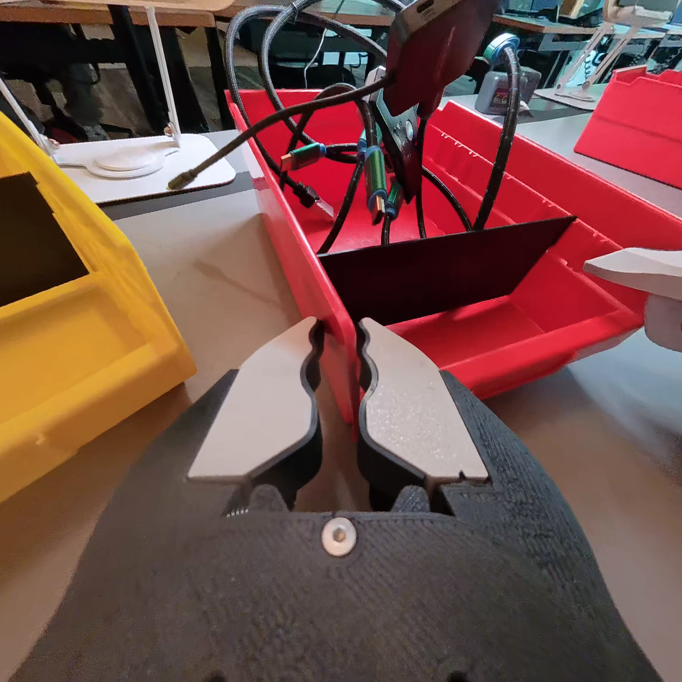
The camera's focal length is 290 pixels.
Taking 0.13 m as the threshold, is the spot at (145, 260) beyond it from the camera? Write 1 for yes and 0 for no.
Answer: 1
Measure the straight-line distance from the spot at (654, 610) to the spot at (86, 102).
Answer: About 2.353 m.
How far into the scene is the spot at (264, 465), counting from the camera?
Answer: About 0.065 m.
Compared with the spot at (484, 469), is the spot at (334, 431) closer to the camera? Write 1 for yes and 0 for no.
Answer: 0
